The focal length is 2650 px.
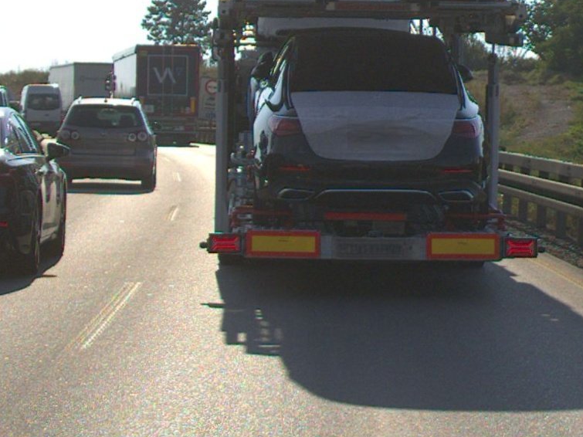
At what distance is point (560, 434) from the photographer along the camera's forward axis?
12.1m

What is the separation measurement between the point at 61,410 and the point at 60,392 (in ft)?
2.80

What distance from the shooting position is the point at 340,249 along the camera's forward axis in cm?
1988

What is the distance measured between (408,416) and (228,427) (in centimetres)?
101

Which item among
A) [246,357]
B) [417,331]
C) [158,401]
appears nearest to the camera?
[158,401]

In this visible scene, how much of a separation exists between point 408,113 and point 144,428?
7.75 m

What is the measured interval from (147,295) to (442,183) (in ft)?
8.26

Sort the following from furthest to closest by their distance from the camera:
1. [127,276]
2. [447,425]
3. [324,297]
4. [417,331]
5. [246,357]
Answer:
[127,276] → [324,297] → [417,331] → [246,357] → [447,425]

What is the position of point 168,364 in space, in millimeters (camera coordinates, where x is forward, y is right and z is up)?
(15207, -699, -828)

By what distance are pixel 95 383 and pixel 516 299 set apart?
22.6 ft

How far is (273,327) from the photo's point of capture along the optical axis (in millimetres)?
17706

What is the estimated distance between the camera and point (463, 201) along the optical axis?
19.7 metres

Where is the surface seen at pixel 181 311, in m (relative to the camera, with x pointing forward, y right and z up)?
(18.86, -0.77, -0.66)

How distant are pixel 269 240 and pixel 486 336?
292 centimetres

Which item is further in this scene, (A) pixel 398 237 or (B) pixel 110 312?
(A) pixel 398 237

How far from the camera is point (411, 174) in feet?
64.4

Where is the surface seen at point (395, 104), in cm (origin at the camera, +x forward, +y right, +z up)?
(1979, 78, 84)

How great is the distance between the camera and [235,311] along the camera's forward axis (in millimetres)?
19109

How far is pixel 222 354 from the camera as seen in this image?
15.9 m

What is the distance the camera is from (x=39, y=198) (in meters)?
21.2

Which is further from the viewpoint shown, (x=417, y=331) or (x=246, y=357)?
(x=417, y=331)

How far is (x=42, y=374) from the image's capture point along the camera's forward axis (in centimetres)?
1460

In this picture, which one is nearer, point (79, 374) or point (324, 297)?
point (79, 374)
